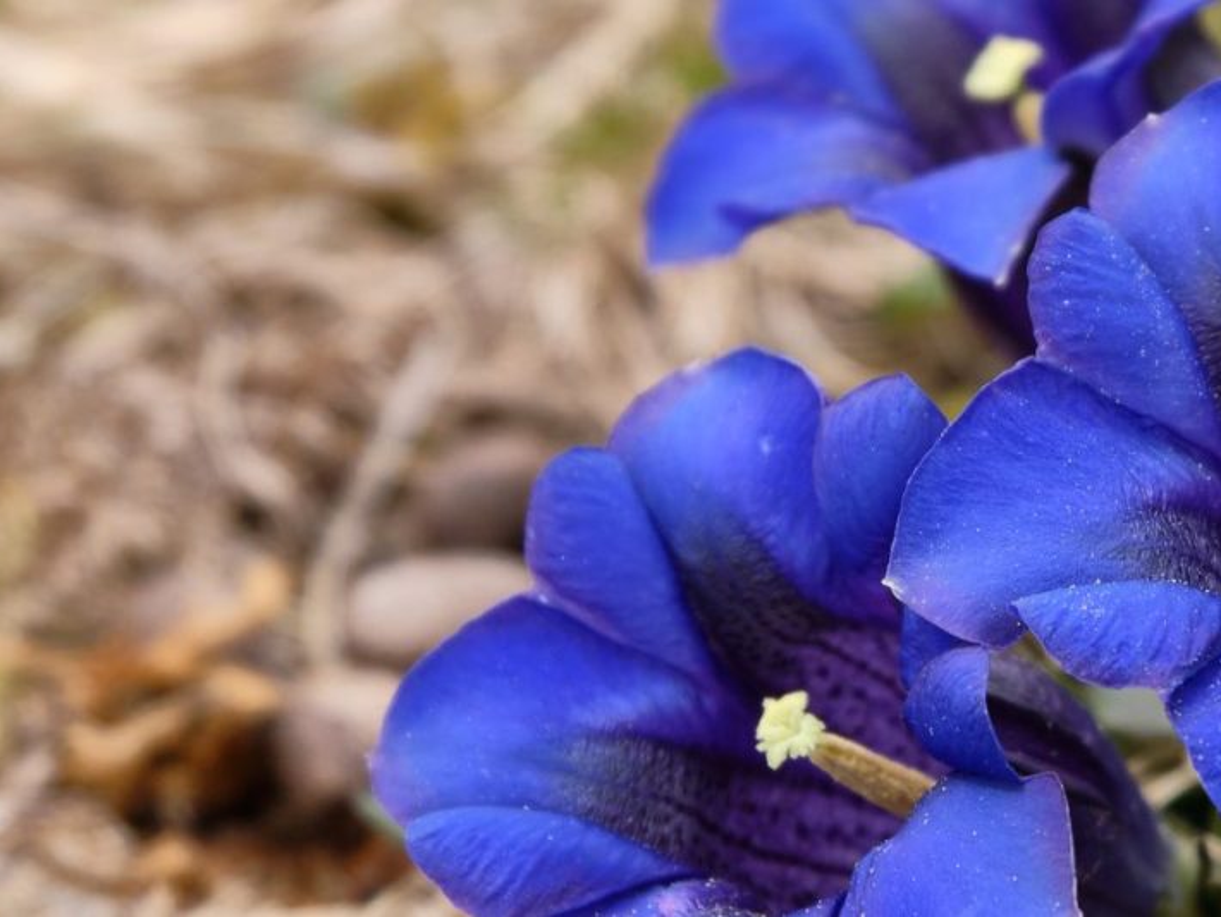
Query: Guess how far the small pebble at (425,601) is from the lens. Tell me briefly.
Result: The camera is separated from the small pebble at (425,601) by 25.2 cm.
